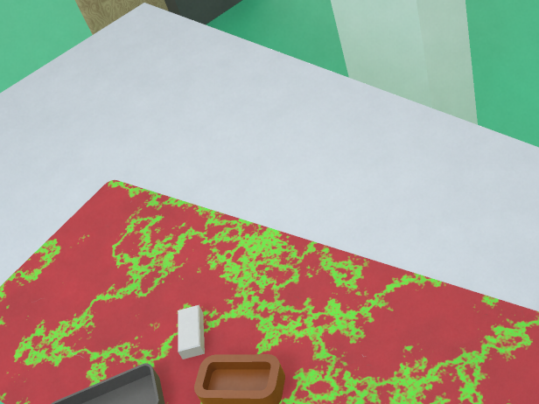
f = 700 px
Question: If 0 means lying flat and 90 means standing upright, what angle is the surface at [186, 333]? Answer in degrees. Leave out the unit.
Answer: 0

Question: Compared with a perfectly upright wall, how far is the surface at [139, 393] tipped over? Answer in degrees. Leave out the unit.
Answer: 90

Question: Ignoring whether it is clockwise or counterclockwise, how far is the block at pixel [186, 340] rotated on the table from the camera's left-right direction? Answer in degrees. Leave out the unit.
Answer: 84

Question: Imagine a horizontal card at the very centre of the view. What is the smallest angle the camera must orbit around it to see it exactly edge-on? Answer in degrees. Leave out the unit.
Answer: 40

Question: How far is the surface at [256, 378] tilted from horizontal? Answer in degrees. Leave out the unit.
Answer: 0

